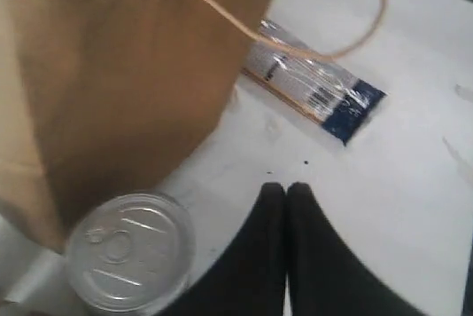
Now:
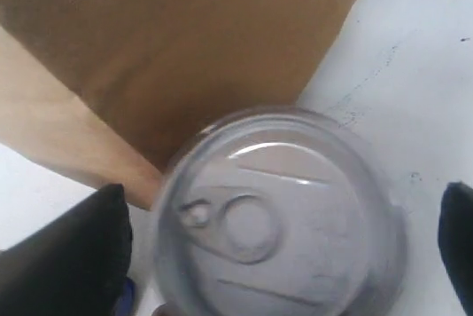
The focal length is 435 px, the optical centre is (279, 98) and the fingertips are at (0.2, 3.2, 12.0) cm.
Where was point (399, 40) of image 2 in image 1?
[233, 162]
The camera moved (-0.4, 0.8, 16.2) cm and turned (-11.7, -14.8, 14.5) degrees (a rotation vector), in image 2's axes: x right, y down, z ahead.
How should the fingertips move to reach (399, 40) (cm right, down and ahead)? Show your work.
Match in image 1: (233, 162)
Lens distortion: small
Without the rotation = (233, 162) rotated by (11.7, 14.8, -14.5) degrees = (351, 68)
Parallax in x = 351 − 399 = -48 px
Pixels from centre = 351 − 279 = 72 px
Depth = (focal length × move right − pixels from centre × move ahead) / parallax = (435 × (-0.4) − 72 × 16.2) / (-48) = (-174 − 1166.4) / (-48) = -1340.4 / (-48) = 27.9 cm
Right of the camera = (x − centre x) × depth / focal length = (399 − 279) × 27.9 / 435 = 7.7 cm
Down from the camera = (y − centre y) × depth / focal length = (40 − 98) × 27.9 / 435 = -3.7 cm
Offset = (right, down, depth) − fingertips = (7.7, -3.7, 27.9) − (0.2, 3.2, 12.0) = (7.5, -6.9, 15.9) cm
Is that point where the fingertips would close? no
